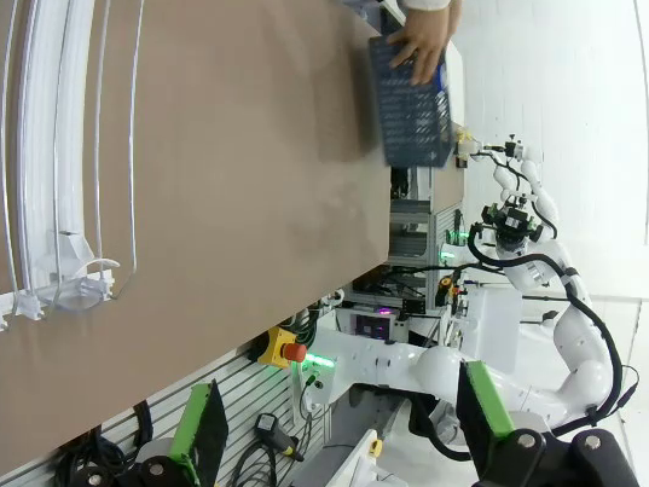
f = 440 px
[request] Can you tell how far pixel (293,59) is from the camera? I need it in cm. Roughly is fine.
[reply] Roughly 67 cm.
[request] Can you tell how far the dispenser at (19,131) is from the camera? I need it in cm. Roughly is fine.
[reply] Roughly 28 cm.
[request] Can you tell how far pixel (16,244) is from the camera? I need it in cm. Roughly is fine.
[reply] Roughly 29 cm.
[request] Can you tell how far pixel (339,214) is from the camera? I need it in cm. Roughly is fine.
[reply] Roughly 87 cm.
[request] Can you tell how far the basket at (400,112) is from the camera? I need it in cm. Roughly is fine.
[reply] Roughly 93 cm.
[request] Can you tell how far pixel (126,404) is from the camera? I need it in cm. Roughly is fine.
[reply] Roughly 41 cm.
